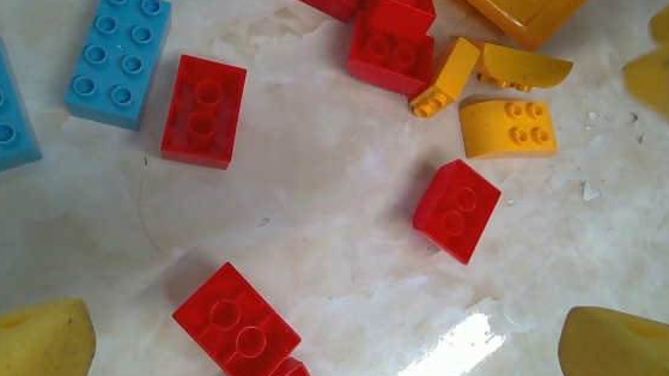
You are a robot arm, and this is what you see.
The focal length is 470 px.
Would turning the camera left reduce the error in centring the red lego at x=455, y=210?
no
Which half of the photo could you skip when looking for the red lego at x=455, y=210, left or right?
left
